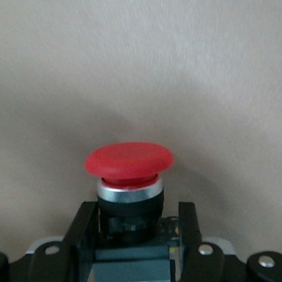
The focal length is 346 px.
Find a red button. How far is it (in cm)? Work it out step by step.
Position in the image: (129, 165)
Endpoints: (84, 164), (173, 164)
Size in the image = 173 - 84 = 89 px
Real size ≈ 3.6 cm
Depth = focal length * real size / size in the image = 346 * 3.6 / 89 = 14.0 cm
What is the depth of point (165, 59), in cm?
18.1
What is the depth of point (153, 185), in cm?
13.8
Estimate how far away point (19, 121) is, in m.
0.182
